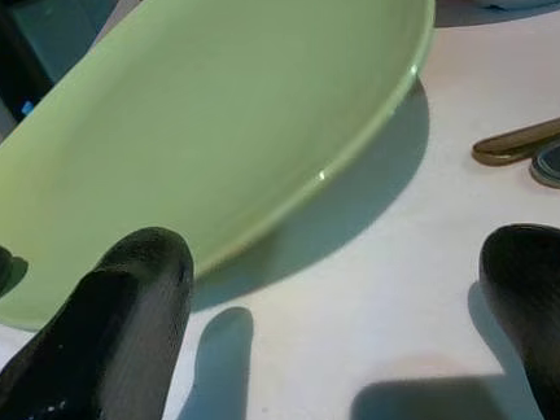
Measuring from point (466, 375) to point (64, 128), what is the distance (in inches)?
9.56

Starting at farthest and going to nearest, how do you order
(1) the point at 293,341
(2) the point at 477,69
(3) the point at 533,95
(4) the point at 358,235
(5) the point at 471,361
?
(2) the point at 477,69 → (3) the point at 533,95 → (4) the point at 358,235 → (1) the point at 293,341 → (5) the point at 471,361

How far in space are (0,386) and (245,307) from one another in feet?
0.294

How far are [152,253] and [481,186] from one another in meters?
0.108

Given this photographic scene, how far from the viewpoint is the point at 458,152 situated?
6.99 inches

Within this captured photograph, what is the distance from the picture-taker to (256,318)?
145mm

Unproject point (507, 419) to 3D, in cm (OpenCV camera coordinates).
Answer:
(4.3, 4.0, 9.7)

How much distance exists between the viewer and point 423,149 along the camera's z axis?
0.607 ft

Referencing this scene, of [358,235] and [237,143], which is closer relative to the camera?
[358,235]

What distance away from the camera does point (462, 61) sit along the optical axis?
234 mm

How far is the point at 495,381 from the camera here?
104mm

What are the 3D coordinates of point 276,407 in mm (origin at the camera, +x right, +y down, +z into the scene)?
(-1, 44, 117)

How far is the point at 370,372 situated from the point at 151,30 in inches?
9.45

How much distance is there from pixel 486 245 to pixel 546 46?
6.25 inches

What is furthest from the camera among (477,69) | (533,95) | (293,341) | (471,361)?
(477,69)

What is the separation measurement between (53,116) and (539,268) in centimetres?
26.8

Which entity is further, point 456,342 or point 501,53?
point 501,53

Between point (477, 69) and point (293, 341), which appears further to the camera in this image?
point (477, 69)

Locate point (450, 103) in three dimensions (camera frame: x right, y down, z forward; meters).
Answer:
(0.067, -0.042, 0.206)

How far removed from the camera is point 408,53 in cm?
13.9

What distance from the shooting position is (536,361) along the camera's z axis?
84 mm

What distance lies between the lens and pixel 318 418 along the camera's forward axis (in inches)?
4.37

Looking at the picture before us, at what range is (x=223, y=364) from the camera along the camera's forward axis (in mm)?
135
